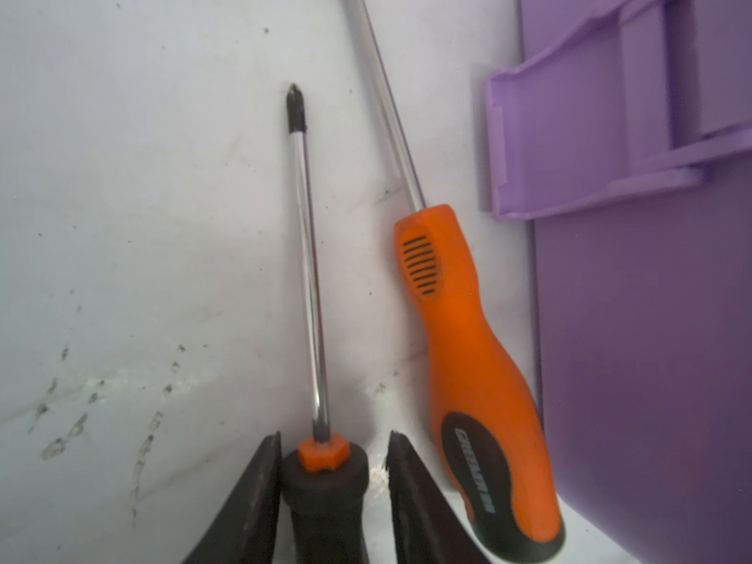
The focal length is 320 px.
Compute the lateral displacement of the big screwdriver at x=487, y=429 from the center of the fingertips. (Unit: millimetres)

Best guess: 42 millimetres to the right.

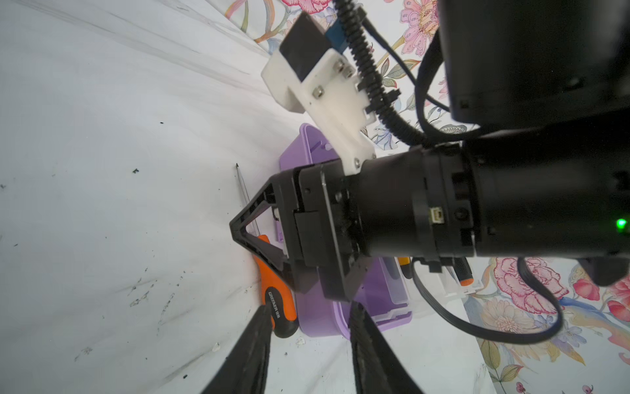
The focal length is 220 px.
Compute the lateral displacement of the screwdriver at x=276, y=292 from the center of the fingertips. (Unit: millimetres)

Best guess: 34 millimetres to the left.

